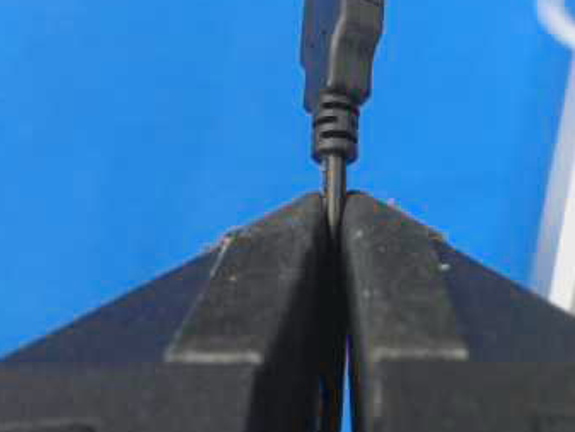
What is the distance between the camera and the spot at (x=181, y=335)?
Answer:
around 10.1 cm
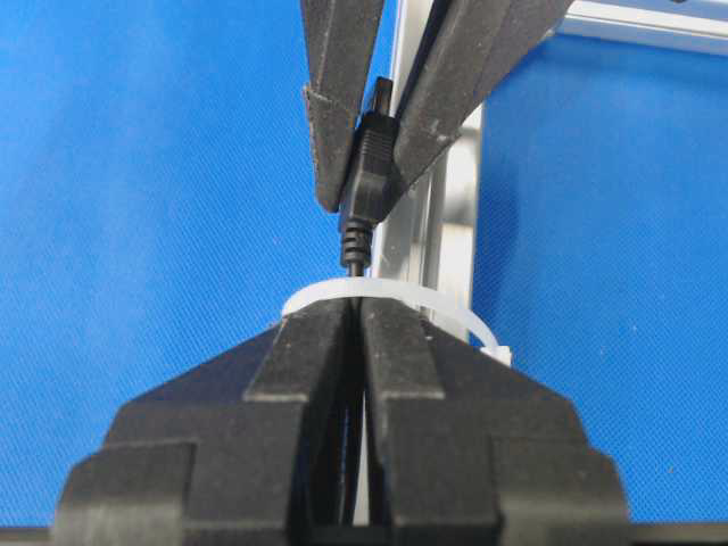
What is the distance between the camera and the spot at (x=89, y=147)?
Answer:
around 25.1 cm
